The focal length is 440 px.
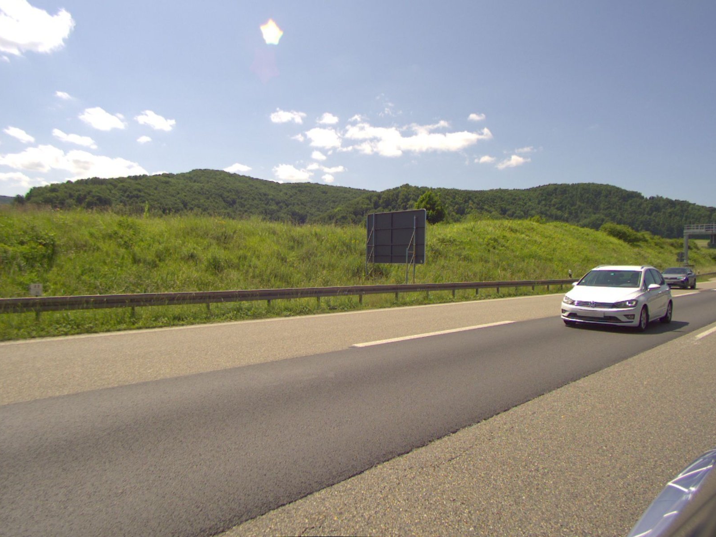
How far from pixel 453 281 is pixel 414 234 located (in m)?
4.97

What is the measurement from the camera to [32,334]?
8662 mm

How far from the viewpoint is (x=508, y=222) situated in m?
43.6

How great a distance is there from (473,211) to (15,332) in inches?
2097

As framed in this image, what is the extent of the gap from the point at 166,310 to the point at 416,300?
32.1 feet

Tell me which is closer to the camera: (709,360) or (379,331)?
(709,360)

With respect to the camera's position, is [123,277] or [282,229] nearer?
[123,277]

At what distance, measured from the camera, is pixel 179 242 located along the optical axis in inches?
672

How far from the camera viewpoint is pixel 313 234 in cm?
2293

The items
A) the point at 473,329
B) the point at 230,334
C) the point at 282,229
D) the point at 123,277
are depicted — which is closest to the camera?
the point at 230,334

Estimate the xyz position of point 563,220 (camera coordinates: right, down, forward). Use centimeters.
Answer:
(2784, -622, 6255)

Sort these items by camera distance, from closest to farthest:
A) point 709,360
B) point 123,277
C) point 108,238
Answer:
point 709,360, point 123,277, point 108,238

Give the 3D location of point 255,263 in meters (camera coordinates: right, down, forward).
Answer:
(-4.28, -0.18, 18.26)

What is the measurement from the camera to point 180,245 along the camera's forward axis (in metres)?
16.8

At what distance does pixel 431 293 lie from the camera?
64.4 ft

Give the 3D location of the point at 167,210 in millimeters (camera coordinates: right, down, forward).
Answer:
(-8710, -2543, 19654)

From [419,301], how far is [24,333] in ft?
42.4

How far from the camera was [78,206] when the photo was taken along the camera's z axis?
1609 centimetres

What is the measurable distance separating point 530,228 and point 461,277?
27096mm

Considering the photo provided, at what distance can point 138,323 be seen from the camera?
10.2 m

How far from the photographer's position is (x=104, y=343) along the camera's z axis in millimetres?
7991

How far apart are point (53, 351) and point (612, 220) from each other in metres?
84.5

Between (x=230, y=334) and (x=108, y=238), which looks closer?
(x=230, y=334)
